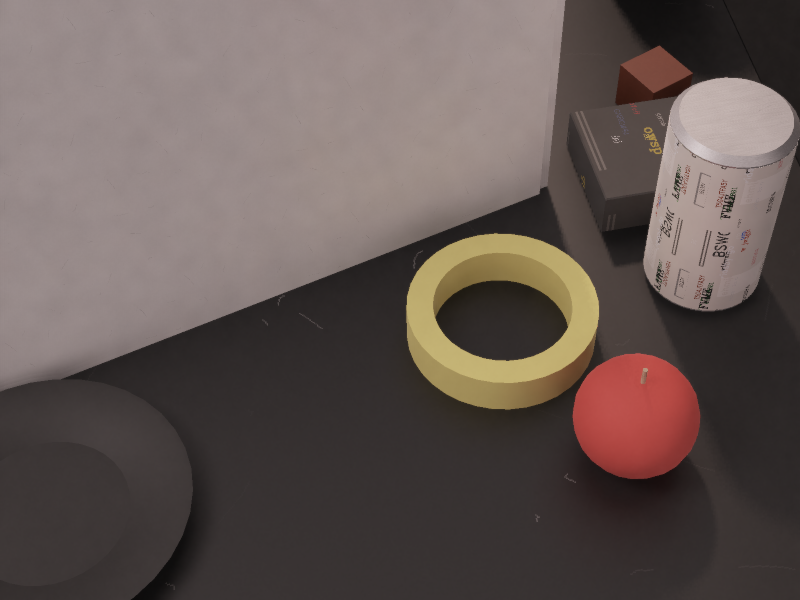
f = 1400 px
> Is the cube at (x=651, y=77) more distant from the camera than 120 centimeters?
Nope
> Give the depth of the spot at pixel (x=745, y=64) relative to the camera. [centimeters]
92.2 centimeters
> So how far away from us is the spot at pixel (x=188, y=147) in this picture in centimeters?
68.9 centimeters
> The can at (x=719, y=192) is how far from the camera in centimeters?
71.3 centimeters
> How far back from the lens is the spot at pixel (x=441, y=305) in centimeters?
79.5 centimeters
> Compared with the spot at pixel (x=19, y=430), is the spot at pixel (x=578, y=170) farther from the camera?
Yep
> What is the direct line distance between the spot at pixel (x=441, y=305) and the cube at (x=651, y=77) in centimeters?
20.6 centimeters
